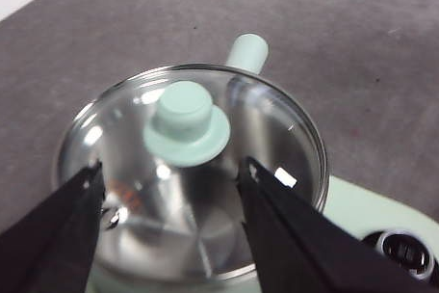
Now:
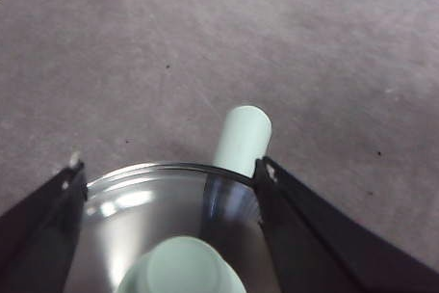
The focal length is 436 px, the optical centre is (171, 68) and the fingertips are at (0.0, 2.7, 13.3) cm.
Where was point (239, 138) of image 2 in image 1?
[241, 55]
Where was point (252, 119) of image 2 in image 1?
[252, 42]
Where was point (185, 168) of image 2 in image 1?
[197, 70]
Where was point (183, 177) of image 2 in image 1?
[196, 75]
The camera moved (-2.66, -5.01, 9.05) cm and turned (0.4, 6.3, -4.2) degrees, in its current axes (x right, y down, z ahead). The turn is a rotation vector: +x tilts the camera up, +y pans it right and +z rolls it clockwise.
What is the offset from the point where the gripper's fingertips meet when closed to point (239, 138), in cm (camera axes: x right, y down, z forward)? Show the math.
In image 1: (241, 55)
Lens distortion: small
Without the rotation = (241, 55) rotated by (-0.4, -6.3, 4.2) degrees = (193, 62)
Shift in y = 62 - 138 = -76 px
Pixels from centre = 62 - 68 = -6 px
Depth = (focal length × move down - pixels from centre × move ahead) / shift = (436 × (-5.01) - (-6) × 9.05) / (-76) = (-2184.36 - (-54.3)) / (-76) = -2130.06 / (-76) = 28.0 cm
Right of the camera = (x - centre x) × depth / focal length = (239 - 171) × 28.0 / 436 = 4.4 cm
Down from the camera = (y - centre y) × depth / focal length = (138 - 68) × 28.0 / 436 = 4.5 cm
From the fingertips = (right, down, depth) - fingertips = (4.4, 4.5, 28.0) - (0.0, 2.7, 13.3) = (4.4, 1.8, 14.7) cm
Between the fingers? no
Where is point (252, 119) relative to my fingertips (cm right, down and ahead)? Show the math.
In image 1: (252, 42)
Lens distortion: small
Without the rotation = (252, 42) rotated by (-0.4, -6.3, 4.2) degrees = (205, 50)
Shift in y = 50 - 119 = -69 px
Pixels from centre = 50 - 68 = -18 px
Depth = (focal length × move down - pixels from centre × move ahead) / shift = (436 × (-5.01) - (-18) × 9.05) / (-69) = (-2184.36 - (-162.9)) / (-69) = -2021.46 / (-69) = 29.3 cm
Right of the camera = (x - centre x) × depth / focal length = (252 - 171) × 29.3 / 436 = 5.4 cm
Down from the camera = (y - centre y) × depth / focal length = (119 - 68) × 29.3 / 436 = 3.4 cm
From the fingertips = (right, down, depth) - fingertips = (5.4, 3.4, 29.3) - (0.0, 2.7, 13.3) = (5.4, 0.7, 16.0) cm
Between the fingers? no
